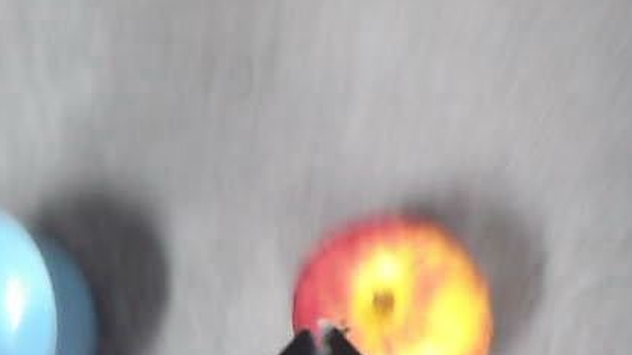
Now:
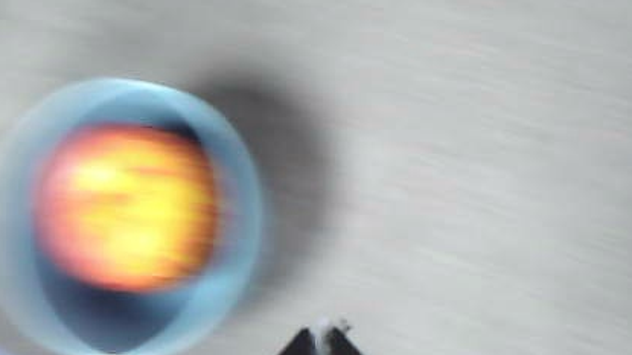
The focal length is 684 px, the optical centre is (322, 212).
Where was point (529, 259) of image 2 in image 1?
hidden
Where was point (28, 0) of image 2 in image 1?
out of view
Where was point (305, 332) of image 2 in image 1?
on the gripper
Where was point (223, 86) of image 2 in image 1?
[57, 212]
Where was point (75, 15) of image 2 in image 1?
out of view
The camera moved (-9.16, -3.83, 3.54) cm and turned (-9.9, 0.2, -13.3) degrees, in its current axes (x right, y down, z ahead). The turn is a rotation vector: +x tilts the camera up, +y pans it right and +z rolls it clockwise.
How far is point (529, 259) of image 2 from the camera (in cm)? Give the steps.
Same point in image 1: hidden, so can't triangulate
Estimated depth ≈ 28.9 cm
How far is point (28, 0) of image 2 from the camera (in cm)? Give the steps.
Same point in image 1: out of view, so can't triangulate
Estimated depth ≈ 40.6 cm
